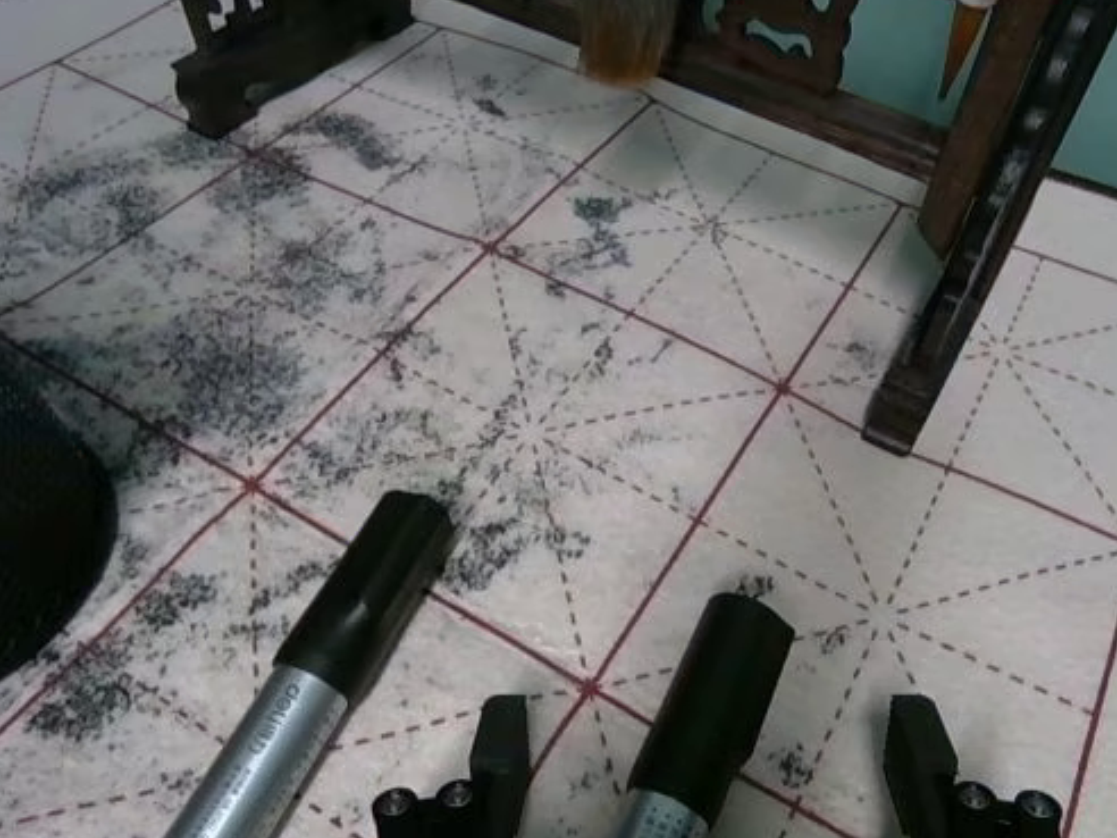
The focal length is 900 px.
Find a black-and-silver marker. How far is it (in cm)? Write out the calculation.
Position in the image: (332, 657)
Edge pixels: (234, 732), (305, 777)
Size in the image = sqrt((305 - 234)^2 + (777 - 732)^2) = 84 px
Actual size ≈ 1.6 cm
Distance = focal length * actual size / size in the image = 900 * 1.6 / 84 = 17.1 cm
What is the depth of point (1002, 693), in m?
0.20
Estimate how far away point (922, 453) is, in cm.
23.8
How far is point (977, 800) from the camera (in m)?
0.14
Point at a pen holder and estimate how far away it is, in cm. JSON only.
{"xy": [28, 496], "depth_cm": 18.1}
